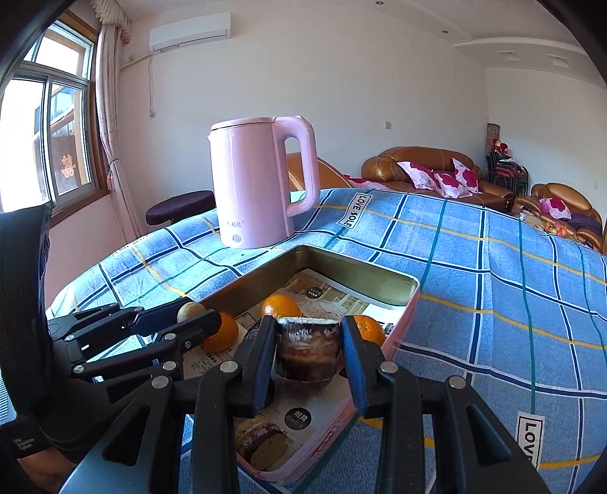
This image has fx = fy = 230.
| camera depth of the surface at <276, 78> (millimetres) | 1732 |
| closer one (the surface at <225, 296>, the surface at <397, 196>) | surface at <225, 296> |
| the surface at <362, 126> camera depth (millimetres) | 2214 |
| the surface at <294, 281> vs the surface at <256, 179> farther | surface at <256, 179> |
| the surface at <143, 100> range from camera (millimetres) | 1380 |
